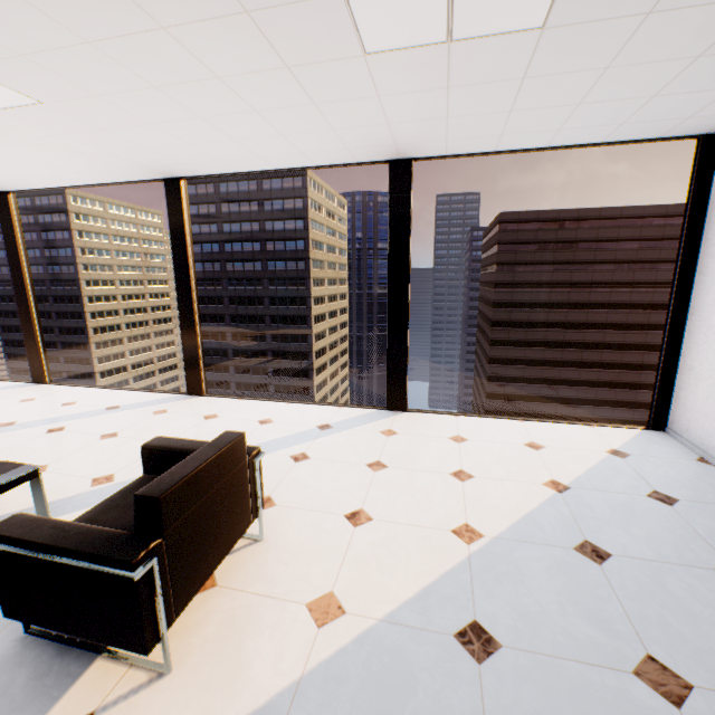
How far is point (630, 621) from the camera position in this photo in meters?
1.78

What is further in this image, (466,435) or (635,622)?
(466,435)

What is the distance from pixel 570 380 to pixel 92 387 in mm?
63487

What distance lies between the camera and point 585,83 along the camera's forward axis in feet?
8.20

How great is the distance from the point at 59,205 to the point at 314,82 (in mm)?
98702

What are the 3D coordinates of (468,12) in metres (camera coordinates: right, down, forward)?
(0.57, -1.77, 1.83)

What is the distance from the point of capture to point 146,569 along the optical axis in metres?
1.40

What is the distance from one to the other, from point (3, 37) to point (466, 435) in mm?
4554

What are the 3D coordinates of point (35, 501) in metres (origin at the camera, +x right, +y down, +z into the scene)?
(-2.25, 1.00, 2.49)

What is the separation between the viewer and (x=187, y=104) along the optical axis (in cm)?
277

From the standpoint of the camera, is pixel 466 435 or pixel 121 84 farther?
pixel 466 435

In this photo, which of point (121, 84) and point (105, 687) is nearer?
point (105, 687)

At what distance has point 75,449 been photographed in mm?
3637

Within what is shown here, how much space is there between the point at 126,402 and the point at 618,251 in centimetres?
6393

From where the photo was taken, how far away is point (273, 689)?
1489 millimetres

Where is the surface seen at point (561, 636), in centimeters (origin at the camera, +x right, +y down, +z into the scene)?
(97, 133, 171)

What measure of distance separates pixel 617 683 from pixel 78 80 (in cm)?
452

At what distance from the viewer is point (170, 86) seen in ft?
8.23

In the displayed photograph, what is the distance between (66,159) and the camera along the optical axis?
13.1ft

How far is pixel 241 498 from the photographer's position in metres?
2.11

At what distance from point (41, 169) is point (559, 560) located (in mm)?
6507

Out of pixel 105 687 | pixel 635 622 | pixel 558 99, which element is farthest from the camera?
pixel 558 99

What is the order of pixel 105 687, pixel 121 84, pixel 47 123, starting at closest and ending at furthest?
pixel 105 687 < pixel 121 84 < pixel 47 123
